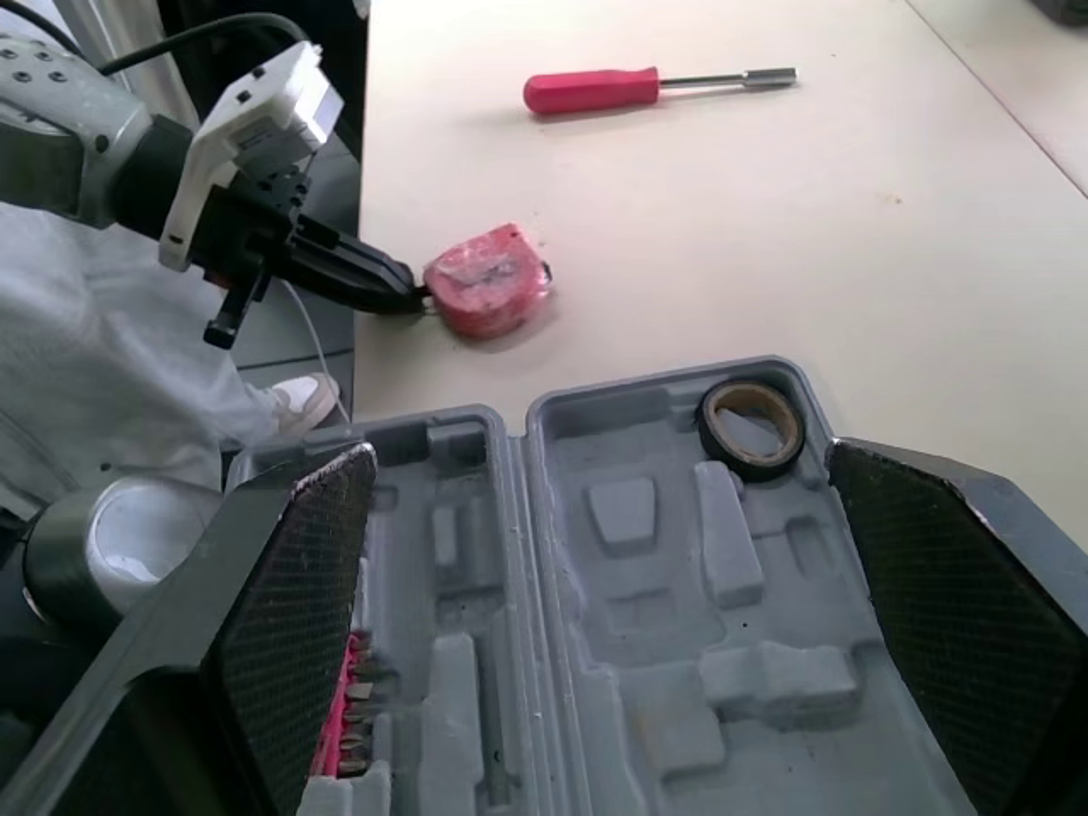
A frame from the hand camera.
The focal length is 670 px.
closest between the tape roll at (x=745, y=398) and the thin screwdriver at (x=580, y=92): the tape roll
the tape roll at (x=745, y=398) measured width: 4 centimetres
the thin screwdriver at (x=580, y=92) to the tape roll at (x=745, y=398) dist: 25 centimetres
